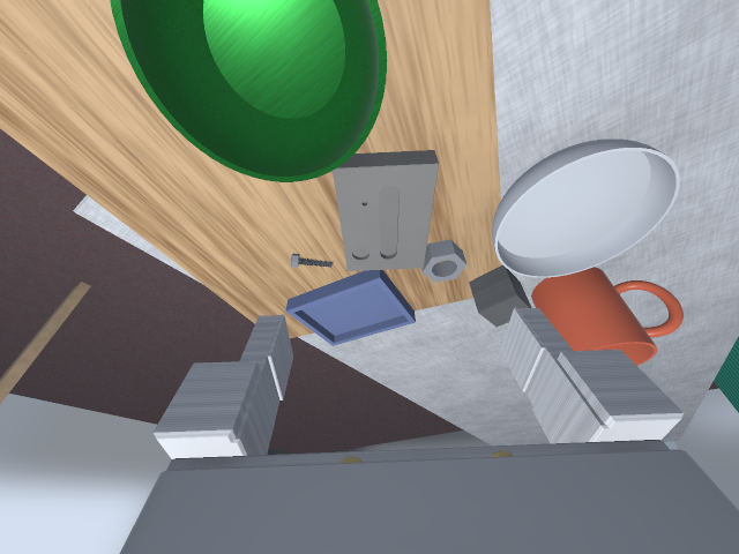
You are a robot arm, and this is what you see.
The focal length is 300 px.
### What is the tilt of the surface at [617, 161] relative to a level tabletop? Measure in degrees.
0

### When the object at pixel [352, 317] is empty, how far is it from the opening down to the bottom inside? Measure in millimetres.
11

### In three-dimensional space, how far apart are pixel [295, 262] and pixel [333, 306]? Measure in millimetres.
91

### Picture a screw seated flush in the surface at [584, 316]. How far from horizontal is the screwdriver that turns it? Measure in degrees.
0

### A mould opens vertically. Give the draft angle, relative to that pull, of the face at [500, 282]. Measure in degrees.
0

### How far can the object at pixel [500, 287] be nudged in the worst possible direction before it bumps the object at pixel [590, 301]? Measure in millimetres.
24

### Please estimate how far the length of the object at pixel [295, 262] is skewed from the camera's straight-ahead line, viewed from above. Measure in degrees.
79

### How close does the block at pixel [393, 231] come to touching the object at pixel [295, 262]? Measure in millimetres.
16

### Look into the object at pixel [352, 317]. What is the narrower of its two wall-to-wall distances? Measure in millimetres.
88

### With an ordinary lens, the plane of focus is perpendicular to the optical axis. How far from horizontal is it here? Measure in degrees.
49

